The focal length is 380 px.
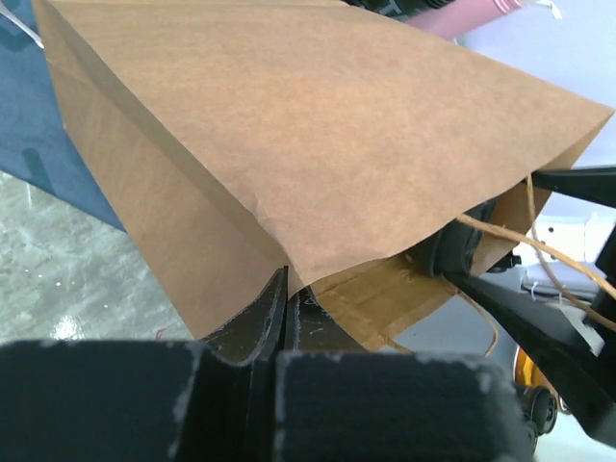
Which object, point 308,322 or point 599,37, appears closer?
point 308,322

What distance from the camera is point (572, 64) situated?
0.630 meters

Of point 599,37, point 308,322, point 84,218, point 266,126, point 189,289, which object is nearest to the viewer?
point 308,322

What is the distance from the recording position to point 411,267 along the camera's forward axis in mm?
264

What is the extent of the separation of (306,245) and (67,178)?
29.0 centimetres

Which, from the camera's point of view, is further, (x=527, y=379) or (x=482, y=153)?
(x=527, y=379)

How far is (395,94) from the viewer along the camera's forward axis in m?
0.225

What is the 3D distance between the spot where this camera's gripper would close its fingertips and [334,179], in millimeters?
45

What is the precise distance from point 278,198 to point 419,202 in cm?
6.0

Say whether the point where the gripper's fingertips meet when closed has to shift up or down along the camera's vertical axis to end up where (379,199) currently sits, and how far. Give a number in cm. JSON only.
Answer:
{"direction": "up", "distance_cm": 3.2}

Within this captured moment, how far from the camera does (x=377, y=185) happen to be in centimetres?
16.2

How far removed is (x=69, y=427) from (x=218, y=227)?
0.449 ft

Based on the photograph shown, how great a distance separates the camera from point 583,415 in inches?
6.68

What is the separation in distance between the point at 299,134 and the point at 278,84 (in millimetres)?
50

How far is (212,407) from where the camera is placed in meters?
0.042

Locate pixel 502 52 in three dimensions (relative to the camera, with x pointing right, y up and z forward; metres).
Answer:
(0.371, 0.342, 0.704)

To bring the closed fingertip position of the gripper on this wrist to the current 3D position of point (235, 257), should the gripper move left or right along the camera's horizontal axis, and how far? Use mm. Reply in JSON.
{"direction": "left", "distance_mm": 24}

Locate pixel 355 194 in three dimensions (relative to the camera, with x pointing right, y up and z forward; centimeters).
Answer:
(2.0, 1.6, 15.5)

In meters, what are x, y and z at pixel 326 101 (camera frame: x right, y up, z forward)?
(0.011, 0.072, 0.206)

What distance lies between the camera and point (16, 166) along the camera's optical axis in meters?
0.304

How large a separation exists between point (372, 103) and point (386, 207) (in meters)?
0.088

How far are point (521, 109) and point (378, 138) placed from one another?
117mm

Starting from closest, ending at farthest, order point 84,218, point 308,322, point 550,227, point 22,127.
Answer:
1. point 308,322
2. point 22,127
3. point 84,218
4. point 550,227

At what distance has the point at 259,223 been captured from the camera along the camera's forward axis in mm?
139

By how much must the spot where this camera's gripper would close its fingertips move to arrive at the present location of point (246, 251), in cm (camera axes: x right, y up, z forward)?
(-1.8, 1.0, 0.3)

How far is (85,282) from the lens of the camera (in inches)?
13.45

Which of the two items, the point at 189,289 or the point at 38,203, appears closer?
the point at 189,289
